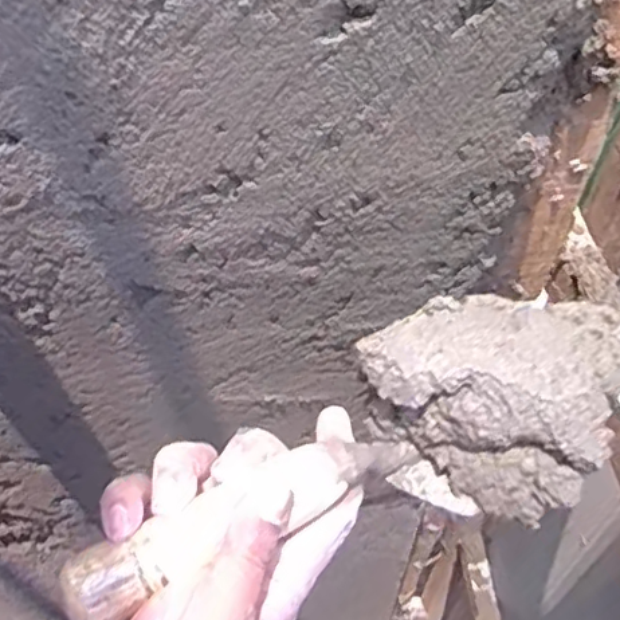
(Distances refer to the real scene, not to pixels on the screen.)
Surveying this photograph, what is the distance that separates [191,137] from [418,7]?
16.8 centimetres

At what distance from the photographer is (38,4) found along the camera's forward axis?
42.1 centimetres

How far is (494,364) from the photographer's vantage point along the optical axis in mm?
333

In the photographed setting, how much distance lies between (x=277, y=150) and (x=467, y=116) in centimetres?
13.3

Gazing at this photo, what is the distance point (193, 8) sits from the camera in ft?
1.419

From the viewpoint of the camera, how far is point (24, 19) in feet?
1.400

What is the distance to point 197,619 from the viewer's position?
28.1 centimetres

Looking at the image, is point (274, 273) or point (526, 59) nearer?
point (526, 59)

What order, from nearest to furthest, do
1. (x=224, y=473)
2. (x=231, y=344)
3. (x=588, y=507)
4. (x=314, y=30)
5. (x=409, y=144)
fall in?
(x=224, y=473) < (x=314, y=30) < (x=409, y=144) < (x=231, y=344) < (x=588, y=507)

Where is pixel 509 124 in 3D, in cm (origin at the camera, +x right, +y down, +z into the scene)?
(13.9, -12.9, 52.3)

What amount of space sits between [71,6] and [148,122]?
3.49 inches

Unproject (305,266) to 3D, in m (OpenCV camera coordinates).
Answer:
(-0.004, -0.036, 0.622)

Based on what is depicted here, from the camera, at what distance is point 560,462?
0.337 m

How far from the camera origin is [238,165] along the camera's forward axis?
528 millimetres

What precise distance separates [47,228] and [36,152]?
7.3 cm

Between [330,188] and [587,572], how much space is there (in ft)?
2.091

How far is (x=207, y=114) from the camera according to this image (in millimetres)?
492

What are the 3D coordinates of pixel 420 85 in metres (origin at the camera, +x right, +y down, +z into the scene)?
(0.072, -0.147, 0.491)

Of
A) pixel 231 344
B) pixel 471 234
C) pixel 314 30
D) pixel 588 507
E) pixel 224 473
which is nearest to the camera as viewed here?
pixel 224 473

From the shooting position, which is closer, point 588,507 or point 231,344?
point 231,344

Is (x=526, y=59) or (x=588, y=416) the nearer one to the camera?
(x=588, y=416)

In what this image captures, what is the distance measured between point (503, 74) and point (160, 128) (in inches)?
8.96

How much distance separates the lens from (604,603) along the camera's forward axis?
2.874 ft
